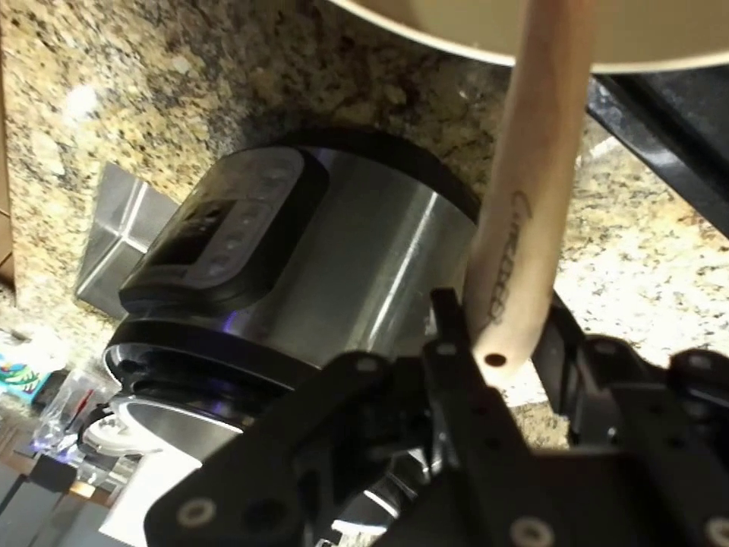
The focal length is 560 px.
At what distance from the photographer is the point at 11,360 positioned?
135.3 centimetres

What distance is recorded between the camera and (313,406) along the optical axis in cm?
10.6

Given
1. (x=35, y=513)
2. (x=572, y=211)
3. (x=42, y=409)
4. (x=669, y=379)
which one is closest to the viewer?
(x=669, y=379)

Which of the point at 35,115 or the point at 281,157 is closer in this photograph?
the point at 281,157

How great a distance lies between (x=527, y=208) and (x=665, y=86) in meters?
0.129

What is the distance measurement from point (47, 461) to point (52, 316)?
4.927 ft

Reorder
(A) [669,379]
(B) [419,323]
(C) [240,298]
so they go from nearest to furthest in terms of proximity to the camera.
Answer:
(A) [669,379] → (C) [240,298] → (B) [419,323]

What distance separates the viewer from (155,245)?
347 millimetres

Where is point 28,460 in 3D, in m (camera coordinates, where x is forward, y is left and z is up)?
(2.290, 1.326, -0.742)

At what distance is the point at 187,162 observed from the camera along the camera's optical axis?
0.494 meters

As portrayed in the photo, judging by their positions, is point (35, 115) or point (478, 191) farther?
point (35, 115)

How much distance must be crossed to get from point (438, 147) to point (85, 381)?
1.281 meters

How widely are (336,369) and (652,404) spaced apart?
6.2cm

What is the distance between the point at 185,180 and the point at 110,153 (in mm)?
77

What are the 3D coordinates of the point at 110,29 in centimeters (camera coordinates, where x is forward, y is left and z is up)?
(39.8, 17.5, 16.9)

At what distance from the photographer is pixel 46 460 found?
7.365ft

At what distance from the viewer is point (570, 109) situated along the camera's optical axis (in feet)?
0.460

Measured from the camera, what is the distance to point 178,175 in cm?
51.7

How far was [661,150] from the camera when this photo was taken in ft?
0.776

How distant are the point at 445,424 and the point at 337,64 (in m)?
0.297

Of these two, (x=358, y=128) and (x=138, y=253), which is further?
(x=138, y=253)

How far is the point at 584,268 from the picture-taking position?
1.352ft

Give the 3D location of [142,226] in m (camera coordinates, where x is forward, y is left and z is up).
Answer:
(0.985, 0.381, 0.082)
